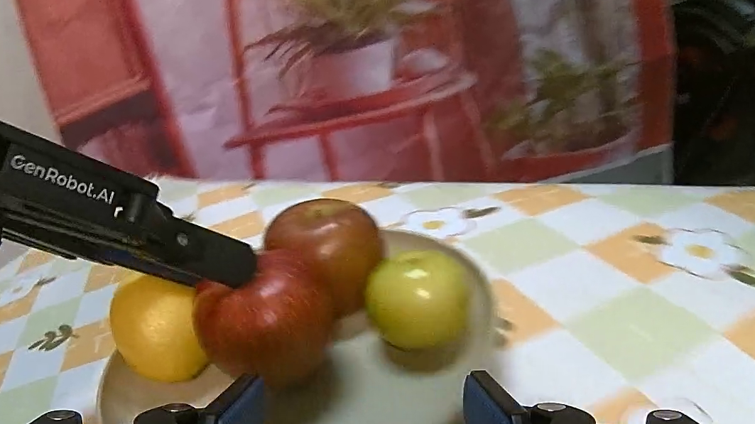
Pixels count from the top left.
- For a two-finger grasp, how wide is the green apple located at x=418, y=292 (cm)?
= 4.6
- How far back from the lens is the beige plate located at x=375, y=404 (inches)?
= 8.6
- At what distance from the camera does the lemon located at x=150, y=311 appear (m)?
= 0.239
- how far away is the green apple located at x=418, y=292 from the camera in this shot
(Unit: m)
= 0.227
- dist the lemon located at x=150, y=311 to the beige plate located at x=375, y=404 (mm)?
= 115
